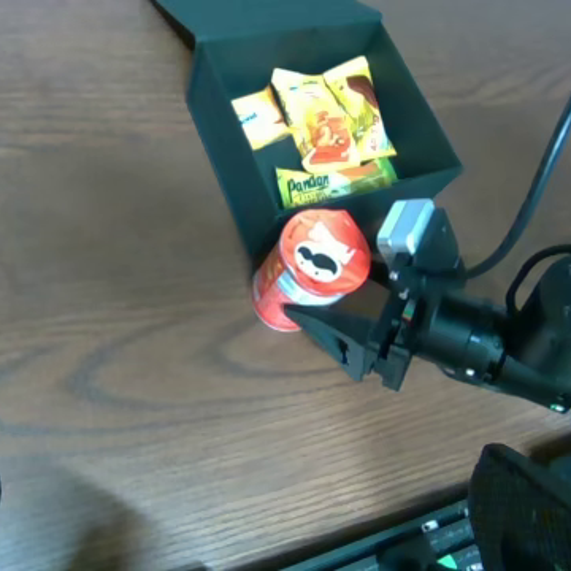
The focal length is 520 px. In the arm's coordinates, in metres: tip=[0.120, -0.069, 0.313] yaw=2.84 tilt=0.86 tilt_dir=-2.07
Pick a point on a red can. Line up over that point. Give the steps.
Red can: at (316, 264)
Spot straight below the gripper: (131, 483)
Error right in the picture ≈ 0.114 m
Error up in the picture ≈ 0.151 m
Picture right, in the arm's axes = (cos(yaw), sin(yaw)) = (cos(2.84), sin(2.84)) = (-0.955, 0.297)
Picture up, in the arm's axes = (-sin(yaw), cos(yaw)) = (-0.297, -0.955)
Move = error right * picture right + error up * picture up = 0.114 * (-0.955, 0.297) + 0.151 * (-0.297, -0.955) = (-0.154, -0.110) m
Goal = tip + move = (0.120, -0.069) + (-0.154, -0.110) = (-0.034, -0.179) m
Length of the move = sqrt((-0.154)^2 + (-0.110)^2) = 0.189 m
Lined up to begin with (within 0.02 m)? 0.189 >= 0.02, so no
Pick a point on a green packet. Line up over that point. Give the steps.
Green packet: at (306, 189)
Spot straight below the gripper: (131, 483)
Error right in the picture ≈ 0.141 m
Error up in the picture ≈ 0.264 m
Picture right, in the arm's axes = (cos(yaw), sin(yaw)) = (cos(2.84), sin(2.84)) = (-0.955, 0.297)
Picture up, in the arm's axes = (-sin(yaw), cos(yaw)) = (-0.297, -0.955)
Move = error right * picture right + error up * picture up = 0.141 * (-0.955, 0.297) + 0.264 * (-0.297, -0.955) = (-0.213, -0.210) m
Goal = tip + move = (0.120, -0.069) + (-0.213, -0.210) = (-0.093, -0.279) m
Length of the move = sqrt((-0.213)^2 + (-0.210)^2) = 0.299 m
Lined up to begin with (within 0.02 m)? 0.299 >= 0.02, so no
